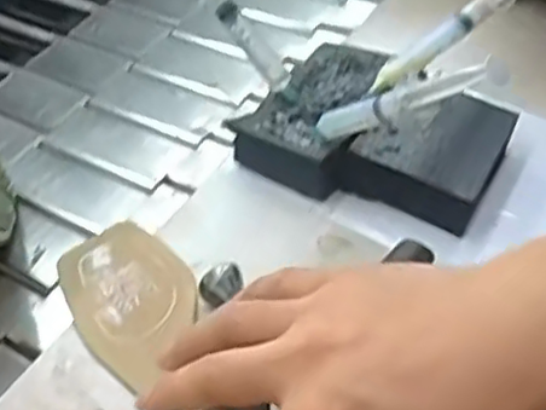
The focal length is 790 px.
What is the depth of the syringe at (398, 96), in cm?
44.5
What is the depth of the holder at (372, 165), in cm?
53.2
